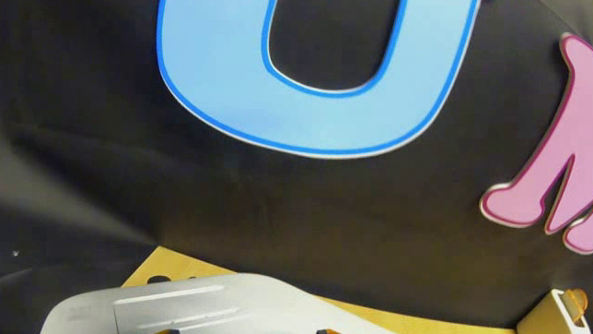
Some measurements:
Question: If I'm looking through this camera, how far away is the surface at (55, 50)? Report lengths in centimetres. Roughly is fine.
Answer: 25cm

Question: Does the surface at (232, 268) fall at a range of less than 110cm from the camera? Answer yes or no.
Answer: yes

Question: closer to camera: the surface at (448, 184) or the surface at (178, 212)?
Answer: the surface at (448, 184)

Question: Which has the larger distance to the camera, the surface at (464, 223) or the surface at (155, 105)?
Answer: the surface at (464, 223)

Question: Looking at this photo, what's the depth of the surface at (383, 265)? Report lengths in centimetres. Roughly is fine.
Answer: 41cm

